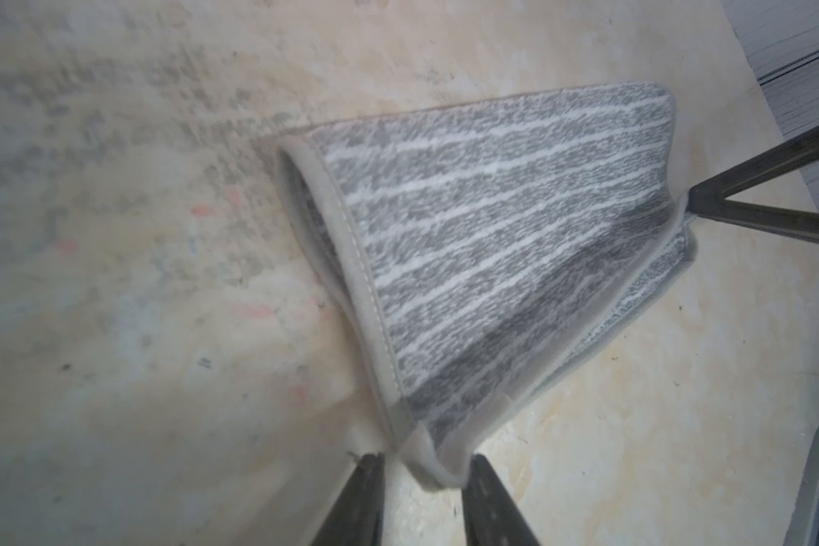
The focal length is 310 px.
Q1. How far off is the cloth located at (493, 234) from the hand's fingertips in inches?
A1. Approximately 3.3 in.

